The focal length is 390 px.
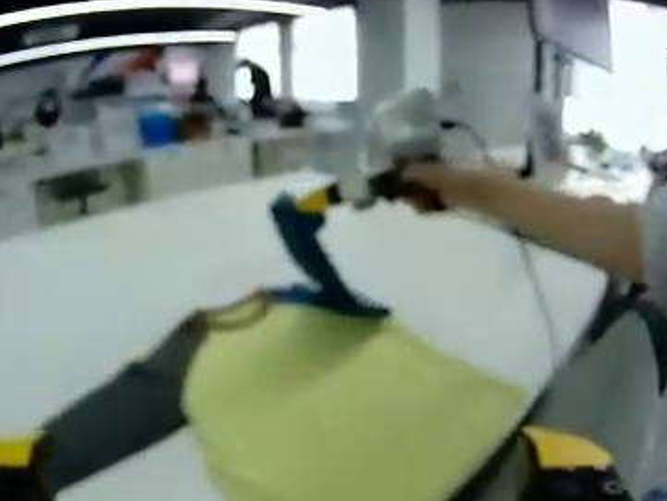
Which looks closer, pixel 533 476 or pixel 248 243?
pixel 533 476

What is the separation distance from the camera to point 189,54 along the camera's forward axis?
5862 millimetres

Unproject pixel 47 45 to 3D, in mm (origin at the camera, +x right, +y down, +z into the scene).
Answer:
(-4481, -3482, 4489)

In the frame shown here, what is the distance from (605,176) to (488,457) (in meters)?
1.780

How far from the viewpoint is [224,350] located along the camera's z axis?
1.706 ft

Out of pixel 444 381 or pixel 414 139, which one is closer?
pixel 414 139

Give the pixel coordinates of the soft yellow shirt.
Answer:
(337,416)

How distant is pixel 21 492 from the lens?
55mm

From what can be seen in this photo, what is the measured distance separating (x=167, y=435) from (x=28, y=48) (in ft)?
23.608

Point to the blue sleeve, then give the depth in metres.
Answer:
[313,261], 0.500 metres

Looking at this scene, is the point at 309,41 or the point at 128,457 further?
the point at 309,41

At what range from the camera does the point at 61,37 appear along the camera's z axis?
448.0 cm

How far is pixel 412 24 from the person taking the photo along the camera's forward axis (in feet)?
13.674

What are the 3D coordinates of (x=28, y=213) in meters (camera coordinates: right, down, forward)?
(-1.834, -0.256, 1.861)

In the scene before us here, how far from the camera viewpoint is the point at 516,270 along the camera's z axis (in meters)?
0.804

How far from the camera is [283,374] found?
0.485 meters

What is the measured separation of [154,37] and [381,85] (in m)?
4.075

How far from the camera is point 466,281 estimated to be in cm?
75.1

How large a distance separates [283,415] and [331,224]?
0.660m
